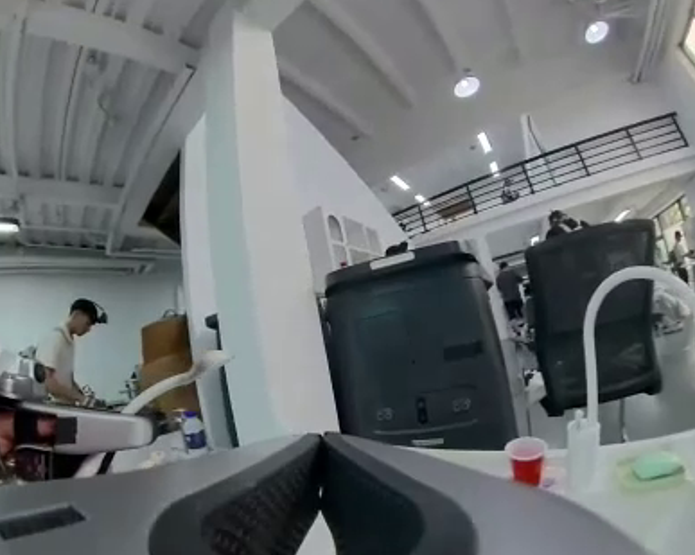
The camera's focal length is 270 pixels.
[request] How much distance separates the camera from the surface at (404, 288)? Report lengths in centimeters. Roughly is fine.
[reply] Roughly 82 centimeters
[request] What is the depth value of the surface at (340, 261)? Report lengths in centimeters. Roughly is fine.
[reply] Roughly 224 centimeters
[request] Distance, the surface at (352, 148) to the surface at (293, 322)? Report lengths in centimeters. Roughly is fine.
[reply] Roughly 659 centimeters
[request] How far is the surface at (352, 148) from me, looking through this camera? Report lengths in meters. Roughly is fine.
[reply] Roughly 6.44 meters
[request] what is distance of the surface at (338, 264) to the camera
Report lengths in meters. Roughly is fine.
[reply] Roughly 2.21 meters
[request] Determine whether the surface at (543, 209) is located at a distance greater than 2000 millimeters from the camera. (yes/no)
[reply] Yes
